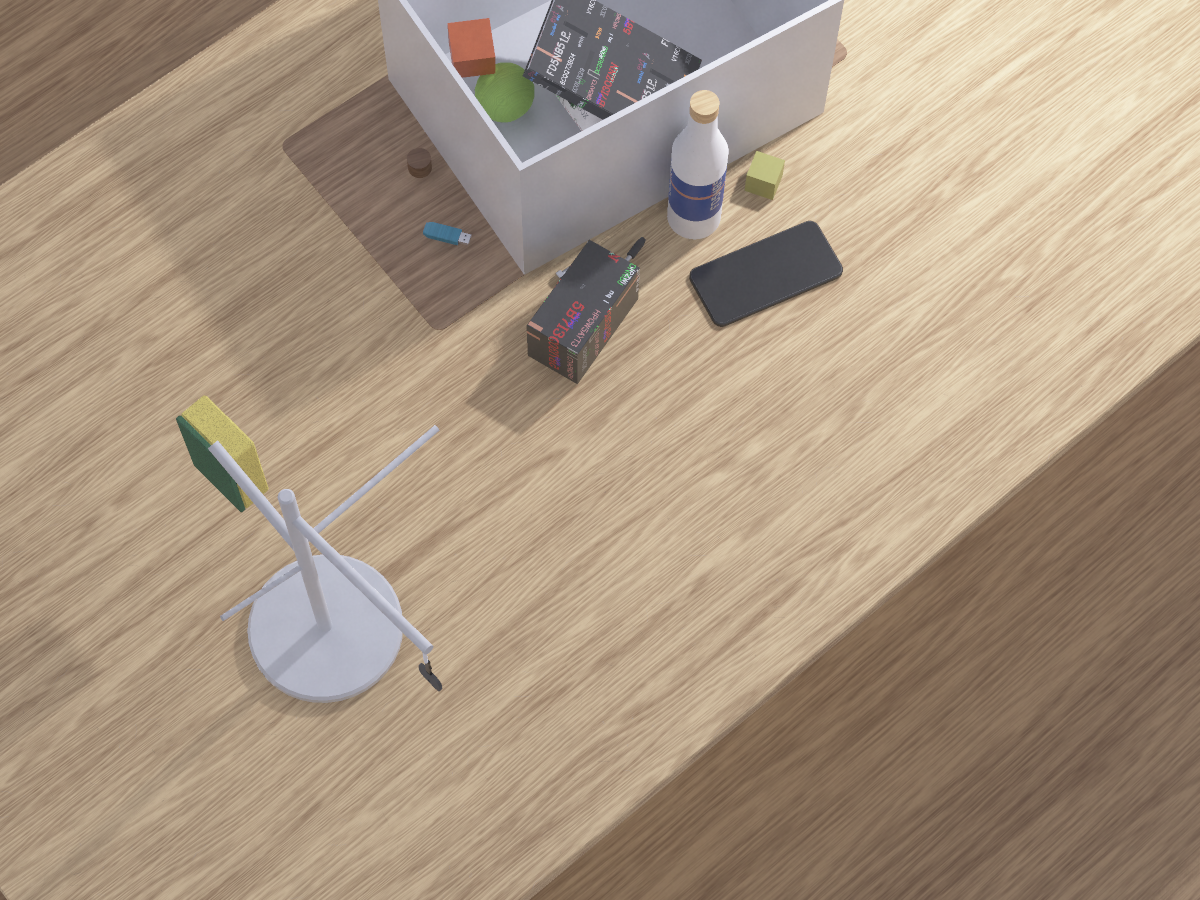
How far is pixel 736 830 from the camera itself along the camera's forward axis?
2916 millimetres

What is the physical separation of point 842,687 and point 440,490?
0.836 m

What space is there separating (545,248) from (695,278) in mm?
168

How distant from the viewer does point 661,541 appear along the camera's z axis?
2356 millimetres

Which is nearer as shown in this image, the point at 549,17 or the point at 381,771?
the point at 381,771

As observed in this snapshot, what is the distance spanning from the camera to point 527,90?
2515 mm

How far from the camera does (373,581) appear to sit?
7.611 ft

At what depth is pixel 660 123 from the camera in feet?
7.771

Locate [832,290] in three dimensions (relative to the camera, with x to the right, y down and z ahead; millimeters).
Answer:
(256, -176, 2479)

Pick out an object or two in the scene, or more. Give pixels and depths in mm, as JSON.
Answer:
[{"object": "phone", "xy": [765, 273], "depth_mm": 2478}, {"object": "cube", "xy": [764, 175], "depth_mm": 2499}]

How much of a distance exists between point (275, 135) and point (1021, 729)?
1.249 m

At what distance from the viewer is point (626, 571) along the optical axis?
7.684 feet

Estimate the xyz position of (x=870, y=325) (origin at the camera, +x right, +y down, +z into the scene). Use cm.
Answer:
(29.6, -13.6, 246.2)

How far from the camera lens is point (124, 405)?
241.4 centimetres

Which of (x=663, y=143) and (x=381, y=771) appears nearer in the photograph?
(x=381, y=771)

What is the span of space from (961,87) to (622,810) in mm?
937

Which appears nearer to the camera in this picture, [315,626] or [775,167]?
[315,626]

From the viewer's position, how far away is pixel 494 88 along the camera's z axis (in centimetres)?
250.3
